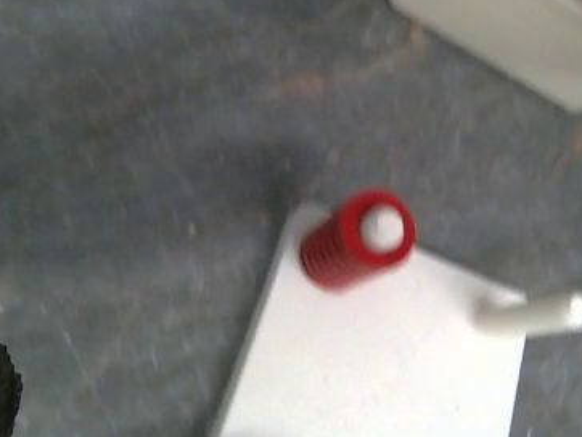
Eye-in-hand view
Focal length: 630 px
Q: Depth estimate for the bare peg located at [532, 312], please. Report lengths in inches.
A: Somewhere near 10.1 in.
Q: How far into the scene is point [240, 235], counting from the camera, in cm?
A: Somewhere near 28.4 cm.
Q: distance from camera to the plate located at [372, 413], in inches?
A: Roughly 10.3 in.
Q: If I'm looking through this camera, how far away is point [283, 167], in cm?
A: Depth: 29.8 cm.
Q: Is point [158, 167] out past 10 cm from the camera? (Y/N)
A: Y
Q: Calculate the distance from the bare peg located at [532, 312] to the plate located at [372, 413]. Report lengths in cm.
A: I get 7.8 cm.
